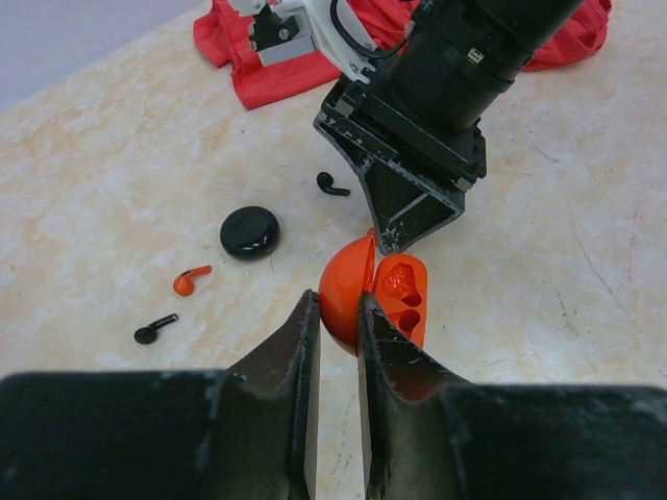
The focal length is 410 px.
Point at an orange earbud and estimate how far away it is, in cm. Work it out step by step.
Position in the image: (183, 285)
Edge pixels: (176, 293), (203, 266)
Size in the image = √((203 - 176)² + (293 - 266)²) = 38 px
Actual size ≈ 2.9 cm
Distance from the camera = focal length · actual size / size in the image = 410 · 2.9 / 38 = 31.3 cm
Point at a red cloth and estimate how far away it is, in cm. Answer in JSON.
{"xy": [221, 31], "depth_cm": 48.1}
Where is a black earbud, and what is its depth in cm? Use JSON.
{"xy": [325, 181], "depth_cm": 35.8}
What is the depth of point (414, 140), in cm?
21.8
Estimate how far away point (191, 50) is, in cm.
51.4
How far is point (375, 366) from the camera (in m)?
0.085
